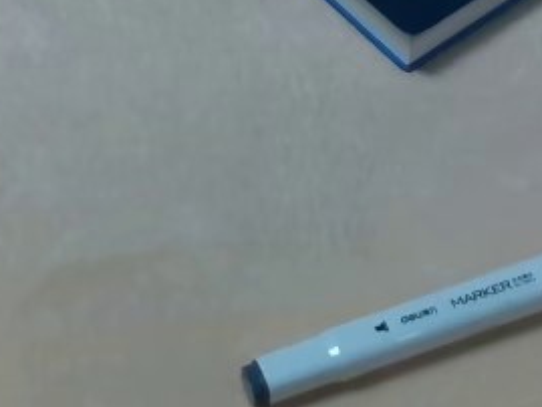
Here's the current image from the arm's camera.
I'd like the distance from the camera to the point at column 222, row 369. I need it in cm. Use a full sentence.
The camera sees the point at column 222, row 369 at a depth of 37.3 cm.
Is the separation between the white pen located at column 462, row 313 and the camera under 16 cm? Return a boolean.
false
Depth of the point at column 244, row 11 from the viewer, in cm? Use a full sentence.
Measured from the camera, the point at column 244, row 11 is 45.6 cm away.
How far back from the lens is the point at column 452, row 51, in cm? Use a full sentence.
In camera coordinates, the point at column 452, row 51 has a depth of 45.1 cm.
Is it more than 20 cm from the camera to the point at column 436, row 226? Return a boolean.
true
